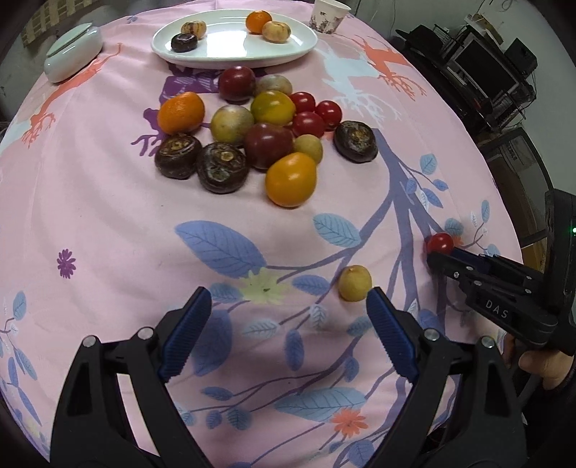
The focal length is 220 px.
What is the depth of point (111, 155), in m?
0.158
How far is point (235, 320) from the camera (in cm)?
13.3
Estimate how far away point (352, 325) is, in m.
0.156
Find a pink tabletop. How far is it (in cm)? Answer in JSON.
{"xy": [108, 216], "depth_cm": 14.2}
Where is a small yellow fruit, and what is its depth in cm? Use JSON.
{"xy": [355, 283], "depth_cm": 15.1}
